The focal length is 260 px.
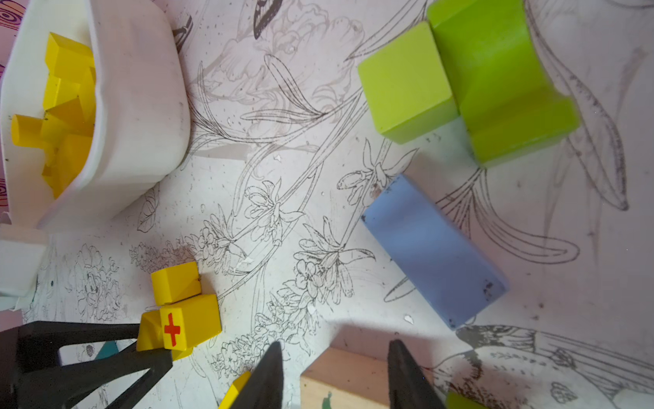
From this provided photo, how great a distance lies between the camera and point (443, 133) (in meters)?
0.12

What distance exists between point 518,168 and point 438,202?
1.33 inches

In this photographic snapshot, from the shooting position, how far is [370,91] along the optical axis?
107 mm

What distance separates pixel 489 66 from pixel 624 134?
0.168ft

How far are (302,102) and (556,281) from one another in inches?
5.91

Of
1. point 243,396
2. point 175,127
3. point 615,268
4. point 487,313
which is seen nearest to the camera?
point 243,396

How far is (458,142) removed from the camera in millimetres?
117

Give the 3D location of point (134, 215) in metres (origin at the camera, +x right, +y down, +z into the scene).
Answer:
(-0.200, 0.011, 0.278)

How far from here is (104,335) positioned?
0.20m

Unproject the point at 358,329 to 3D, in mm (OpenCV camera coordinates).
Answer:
(18, 65, 146)

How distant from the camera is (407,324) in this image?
132 millimetres

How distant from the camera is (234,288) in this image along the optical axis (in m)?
0.20

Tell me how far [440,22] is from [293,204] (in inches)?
4.51

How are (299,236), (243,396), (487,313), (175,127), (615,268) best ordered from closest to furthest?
(243,396) → (615,268) → (487,313) → (299,236) → (175,127)

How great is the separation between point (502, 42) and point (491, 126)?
0.03 m

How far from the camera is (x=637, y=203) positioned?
0.291ft

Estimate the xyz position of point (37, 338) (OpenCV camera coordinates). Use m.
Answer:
(-0.194, 0.084, 0.181)

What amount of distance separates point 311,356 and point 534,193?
0.477ft

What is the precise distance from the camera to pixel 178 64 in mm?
215

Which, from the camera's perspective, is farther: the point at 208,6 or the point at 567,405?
the point at 208,6

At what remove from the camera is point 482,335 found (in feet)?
0.38

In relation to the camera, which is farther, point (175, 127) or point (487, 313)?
point (175, 127)

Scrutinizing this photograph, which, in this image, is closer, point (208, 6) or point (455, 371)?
point (455, 371)
